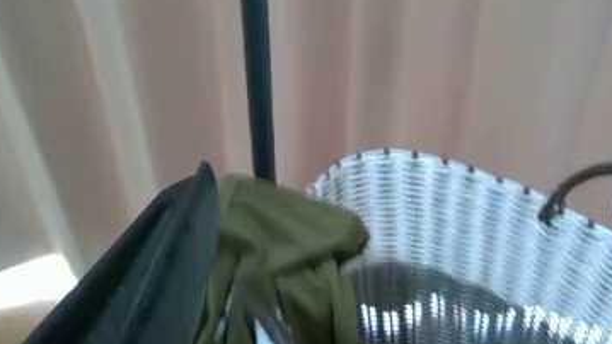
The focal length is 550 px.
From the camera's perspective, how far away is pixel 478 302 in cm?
61.6

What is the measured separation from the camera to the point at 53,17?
755 mm

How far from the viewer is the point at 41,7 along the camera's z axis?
2.447 ft

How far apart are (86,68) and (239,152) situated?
23.3cm

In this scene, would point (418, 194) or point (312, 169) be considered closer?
point (418, 194)

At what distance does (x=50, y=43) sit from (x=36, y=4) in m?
0.05

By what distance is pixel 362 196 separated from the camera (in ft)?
2.11

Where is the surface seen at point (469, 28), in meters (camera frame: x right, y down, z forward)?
(0.221, -0.193, 0.733)

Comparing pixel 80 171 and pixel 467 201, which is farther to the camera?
pixel 80 171

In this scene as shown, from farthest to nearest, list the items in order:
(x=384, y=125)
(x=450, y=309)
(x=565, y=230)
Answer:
1. (x=384, y=125)
2. (x=450, y=309)
3. (x=565, y=230)

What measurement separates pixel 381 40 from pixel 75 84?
420 mm

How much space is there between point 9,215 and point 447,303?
2.378ft

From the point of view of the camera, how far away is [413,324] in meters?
0.67

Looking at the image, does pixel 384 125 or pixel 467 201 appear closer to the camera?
pixel 467 201

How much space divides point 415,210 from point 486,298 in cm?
13.1

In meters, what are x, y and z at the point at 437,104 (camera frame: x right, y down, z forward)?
(0.194, -0.098, 0.801)

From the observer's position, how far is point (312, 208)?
1.522ft

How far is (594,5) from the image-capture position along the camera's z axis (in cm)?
68.3

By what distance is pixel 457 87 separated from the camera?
30.80 inches

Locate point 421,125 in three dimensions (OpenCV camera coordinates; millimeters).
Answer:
(176, -70, 822)

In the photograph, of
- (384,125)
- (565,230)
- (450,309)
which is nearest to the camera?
(565,230)

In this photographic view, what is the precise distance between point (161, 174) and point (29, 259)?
31.4 centimetres

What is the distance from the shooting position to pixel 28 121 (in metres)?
0.84
